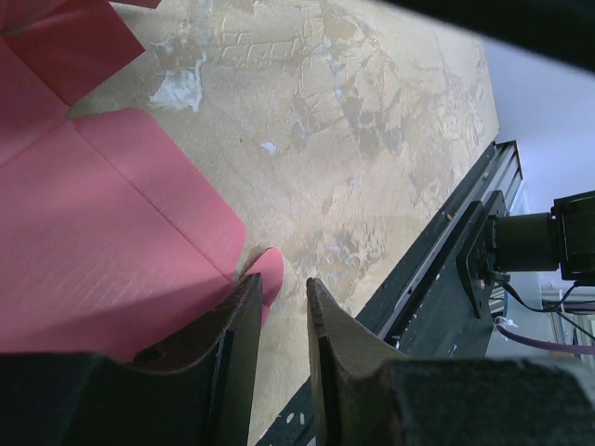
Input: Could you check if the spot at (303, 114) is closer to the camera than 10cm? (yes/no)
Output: no
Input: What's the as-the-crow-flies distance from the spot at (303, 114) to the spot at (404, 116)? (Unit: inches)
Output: 5.2in
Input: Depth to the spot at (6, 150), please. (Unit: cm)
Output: 9.4cm
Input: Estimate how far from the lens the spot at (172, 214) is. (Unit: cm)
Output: 12.8cm
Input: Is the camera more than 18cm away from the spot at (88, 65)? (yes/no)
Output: no
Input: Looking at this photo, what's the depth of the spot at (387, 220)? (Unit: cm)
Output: 25.3cm
